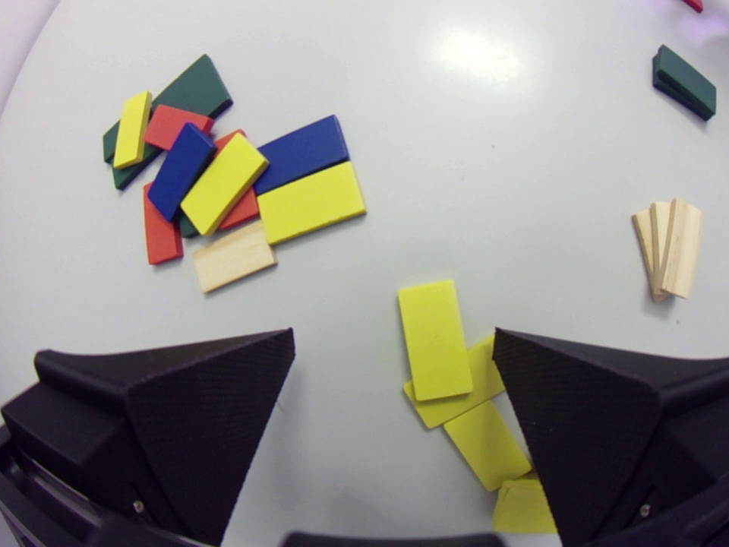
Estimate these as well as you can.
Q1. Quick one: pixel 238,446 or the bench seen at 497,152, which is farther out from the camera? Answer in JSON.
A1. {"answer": "bench seen at 497,152"}

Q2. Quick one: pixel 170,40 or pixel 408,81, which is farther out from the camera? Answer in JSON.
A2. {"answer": "pixel 170,40"}

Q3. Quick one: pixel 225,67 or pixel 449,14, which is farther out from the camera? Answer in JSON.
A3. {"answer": "pixel 225,67"}

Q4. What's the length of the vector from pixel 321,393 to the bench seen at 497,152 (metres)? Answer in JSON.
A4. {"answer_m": 0.122}

